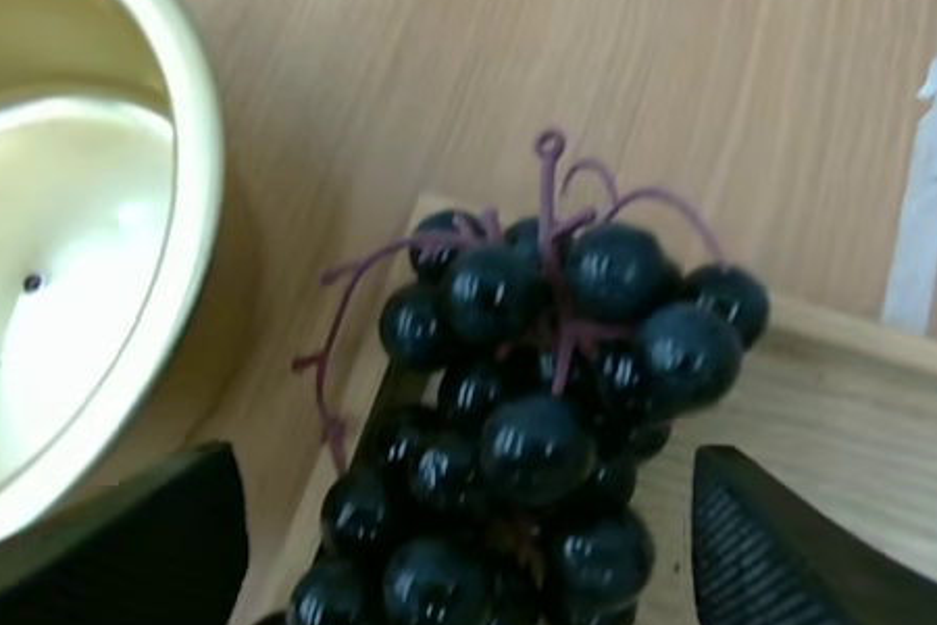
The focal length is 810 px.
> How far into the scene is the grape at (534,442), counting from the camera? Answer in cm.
14.4 cm
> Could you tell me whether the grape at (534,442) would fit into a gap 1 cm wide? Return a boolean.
false
